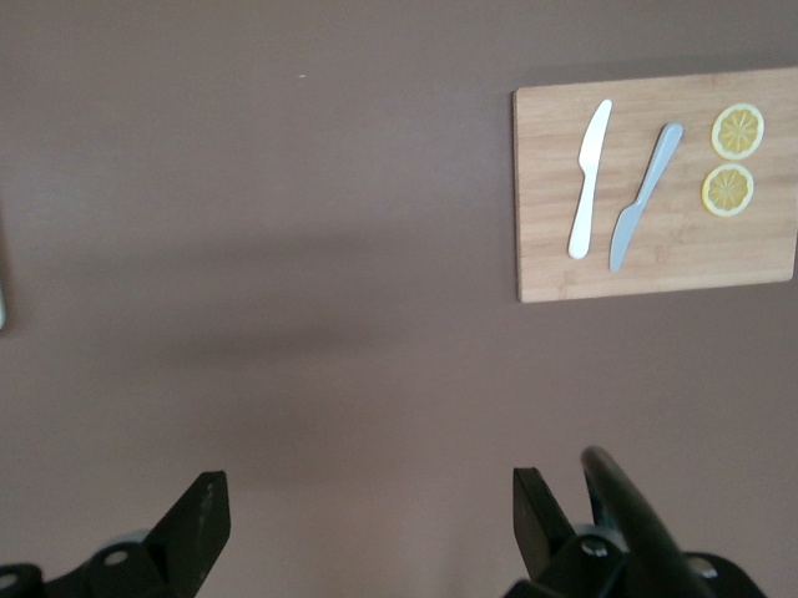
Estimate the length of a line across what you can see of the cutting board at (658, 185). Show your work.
Actual size ~ 23.8 cm
Opposite edges: (651, 79), (666, 290)
Size in pixels = sqrt((666 - 651)**2 + (290 - 79)**2) = 212 px
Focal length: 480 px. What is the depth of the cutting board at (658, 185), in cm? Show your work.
Depth = focal length * actual size / size in pixels = 480 * 23.8 / 212 = 53.9 cm
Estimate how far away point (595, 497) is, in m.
0.151
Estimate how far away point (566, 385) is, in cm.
60.0
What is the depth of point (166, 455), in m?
0.604
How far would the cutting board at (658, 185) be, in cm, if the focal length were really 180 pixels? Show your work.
Depth = focal length * actual size / size in pixels = 180 * 23.8 / 212 = 20.2 cm
